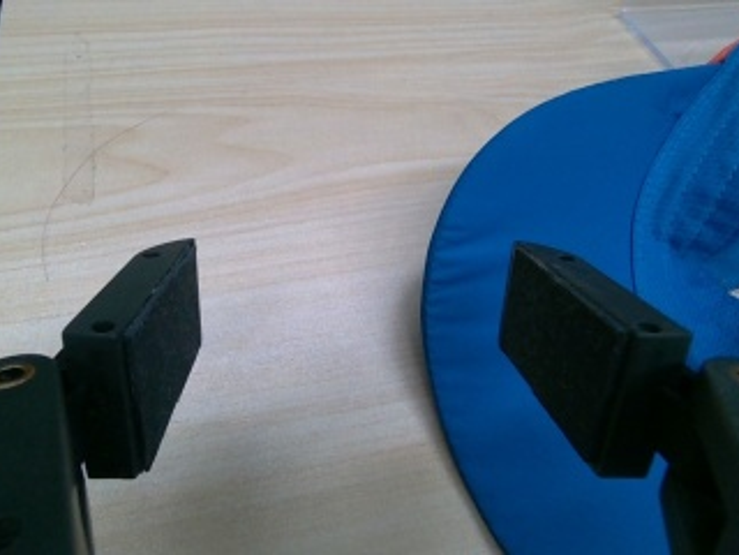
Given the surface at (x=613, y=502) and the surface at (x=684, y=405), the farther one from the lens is the surface at (x=613, y=502).
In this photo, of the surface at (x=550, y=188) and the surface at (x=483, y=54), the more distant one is the surface at (x=483, y=54).
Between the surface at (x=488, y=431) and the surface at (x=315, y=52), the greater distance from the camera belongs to the surface at (x=315, y=52).
